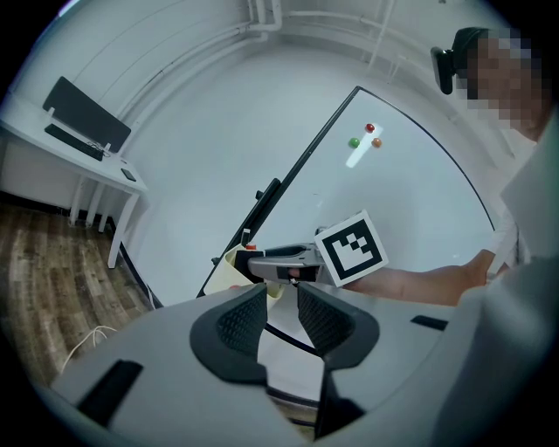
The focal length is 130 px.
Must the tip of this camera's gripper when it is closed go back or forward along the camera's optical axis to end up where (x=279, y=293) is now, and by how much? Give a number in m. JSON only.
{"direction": "forward", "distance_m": 0.108}

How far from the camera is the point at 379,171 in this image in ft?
1.019

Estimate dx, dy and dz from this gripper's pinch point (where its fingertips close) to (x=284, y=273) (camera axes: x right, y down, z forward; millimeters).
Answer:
(-4, 15, 56)

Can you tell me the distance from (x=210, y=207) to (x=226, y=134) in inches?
10.20

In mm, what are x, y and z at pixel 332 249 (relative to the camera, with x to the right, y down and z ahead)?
(53, 29, 131)

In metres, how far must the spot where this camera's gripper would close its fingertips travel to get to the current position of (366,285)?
0.108

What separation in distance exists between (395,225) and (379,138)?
0.924 ft

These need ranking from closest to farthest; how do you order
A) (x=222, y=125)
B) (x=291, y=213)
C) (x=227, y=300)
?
(x=227, y=300) → (x=291, y=213) → (x=222, y=125)

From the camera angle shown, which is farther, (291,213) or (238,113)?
(238,113)

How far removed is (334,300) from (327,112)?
1.698 ft

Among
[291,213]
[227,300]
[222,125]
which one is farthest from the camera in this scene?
[222,125]

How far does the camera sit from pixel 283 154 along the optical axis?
0.343 m

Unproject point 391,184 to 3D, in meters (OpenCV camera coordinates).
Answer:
(0.313, -0.105, 0.302)

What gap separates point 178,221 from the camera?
1.153 feet

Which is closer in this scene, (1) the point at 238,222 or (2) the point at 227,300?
(2) the point at 227,300

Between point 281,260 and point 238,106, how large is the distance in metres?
0.574

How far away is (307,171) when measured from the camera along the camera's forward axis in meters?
0.330

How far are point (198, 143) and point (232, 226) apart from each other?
0.347m

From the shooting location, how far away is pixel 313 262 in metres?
0.155

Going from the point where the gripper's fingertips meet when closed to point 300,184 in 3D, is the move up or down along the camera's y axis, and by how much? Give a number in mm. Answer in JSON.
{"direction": "up", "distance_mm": 148}

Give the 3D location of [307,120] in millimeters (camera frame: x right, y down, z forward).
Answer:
(82, -319, 354)

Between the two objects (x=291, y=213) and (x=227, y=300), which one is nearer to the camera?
(x=227, y=300)

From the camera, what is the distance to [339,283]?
5.00 inches

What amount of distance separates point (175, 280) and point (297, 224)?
40.8cm

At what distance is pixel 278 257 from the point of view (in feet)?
0.608

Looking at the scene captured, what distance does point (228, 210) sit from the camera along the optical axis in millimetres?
336

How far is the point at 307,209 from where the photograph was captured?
0.317 meters
